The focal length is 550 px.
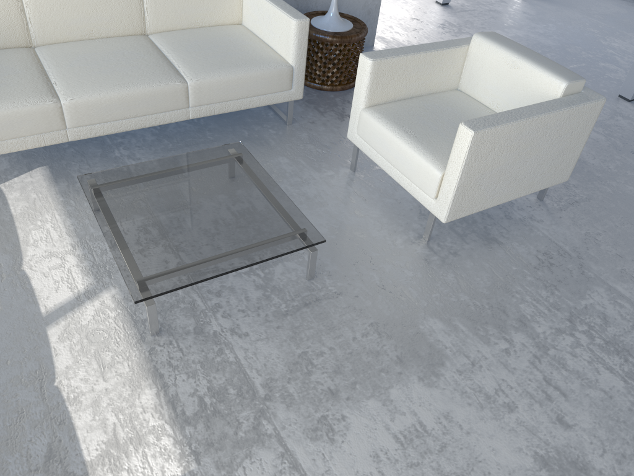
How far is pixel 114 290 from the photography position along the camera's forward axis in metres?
2.04

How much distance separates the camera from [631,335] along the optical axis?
6.99 feet

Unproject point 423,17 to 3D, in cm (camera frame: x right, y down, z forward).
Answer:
(92, -191, 474)

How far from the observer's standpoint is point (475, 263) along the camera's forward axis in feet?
7.75

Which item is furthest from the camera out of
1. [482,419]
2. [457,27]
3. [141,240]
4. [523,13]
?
[523,13]

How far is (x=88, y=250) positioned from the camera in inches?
86.4

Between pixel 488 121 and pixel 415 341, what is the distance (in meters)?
0.87

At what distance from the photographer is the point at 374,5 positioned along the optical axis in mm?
3912

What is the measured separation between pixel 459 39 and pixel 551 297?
1.33 m

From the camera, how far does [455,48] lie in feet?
8.68

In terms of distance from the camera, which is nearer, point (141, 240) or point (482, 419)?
point (482, 419)

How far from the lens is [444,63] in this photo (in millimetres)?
2665

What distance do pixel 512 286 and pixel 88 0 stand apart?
2418 millimetres

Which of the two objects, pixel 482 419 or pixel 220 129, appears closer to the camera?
pixel 482 419

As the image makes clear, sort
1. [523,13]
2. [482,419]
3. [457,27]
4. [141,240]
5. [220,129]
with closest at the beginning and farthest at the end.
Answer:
[482,419]
[141,240]
[220,129]
[457,27]
[523,13]

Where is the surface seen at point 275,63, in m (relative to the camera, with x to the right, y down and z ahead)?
(-0.21, -0.90, 2.82)

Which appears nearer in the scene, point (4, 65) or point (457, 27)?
point (4, 65)

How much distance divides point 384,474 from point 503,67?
1856mm

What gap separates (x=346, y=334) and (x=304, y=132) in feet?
4.70

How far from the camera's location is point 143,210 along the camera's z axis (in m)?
2.12

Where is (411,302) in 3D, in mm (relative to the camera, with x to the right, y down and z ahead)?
(369, 253, 2147)

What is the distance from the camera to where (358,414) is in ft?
5.75

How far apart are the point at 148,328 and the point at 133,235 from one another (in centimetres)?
35
